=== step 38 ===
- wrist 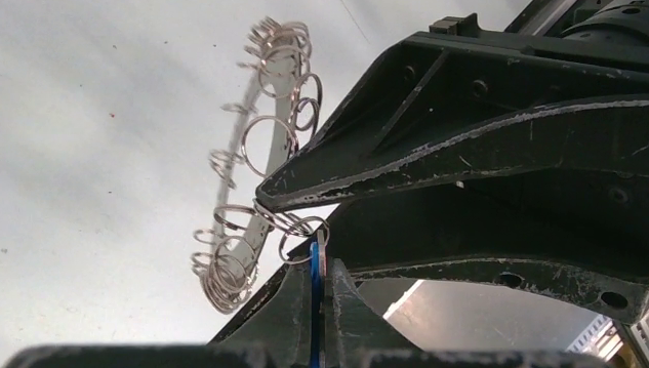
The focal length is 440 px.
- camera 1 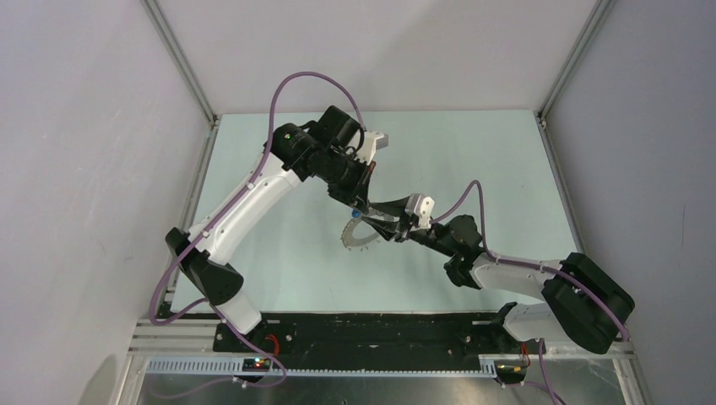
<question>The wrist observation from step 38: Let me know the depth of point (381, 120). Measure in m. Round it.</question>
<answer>0.16 m</answer>
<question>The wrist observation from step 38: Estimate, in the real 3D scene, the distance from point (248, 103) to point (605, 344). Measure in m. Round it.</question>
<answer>0.72 m</answer>
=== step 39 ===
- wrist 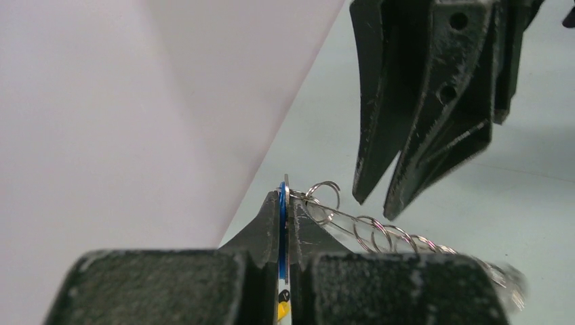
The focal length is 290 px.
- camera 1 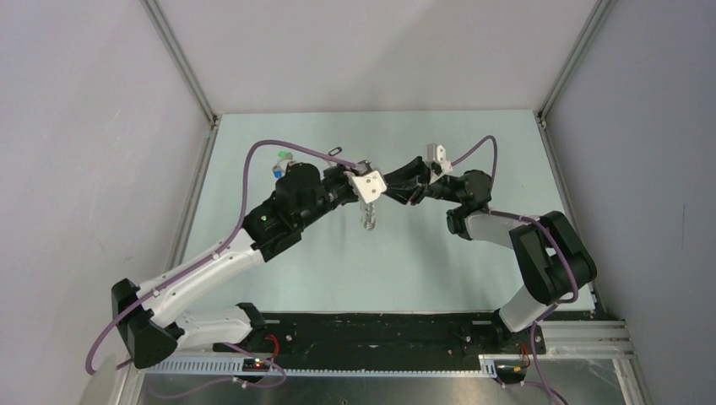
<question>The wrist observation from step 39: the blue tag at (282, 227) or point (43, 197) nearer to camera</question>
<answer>the blue tag at (282, 227)</answer>
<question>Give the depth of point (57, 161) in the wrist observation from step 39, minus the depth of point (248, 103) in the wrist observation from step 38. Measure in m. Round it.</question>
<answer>0.10 m</answer>
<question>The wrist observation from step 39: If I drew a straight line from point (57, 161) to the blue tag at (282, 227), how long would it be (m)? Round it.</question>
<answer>0.54 m</answer>
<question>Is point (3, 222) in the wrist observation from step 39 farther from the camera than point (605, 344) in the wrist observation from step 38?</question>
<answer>nope</answer>
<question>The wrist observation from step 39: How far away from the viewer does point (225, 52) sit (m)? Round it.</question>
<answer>0.61 m</answer>
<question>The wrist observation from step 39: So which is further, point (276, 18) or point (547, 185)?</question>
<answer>point (276, 18)</answer>
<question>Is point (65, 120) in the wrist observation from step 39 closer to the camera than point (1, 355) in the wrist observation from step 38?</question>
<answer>nope</answer>
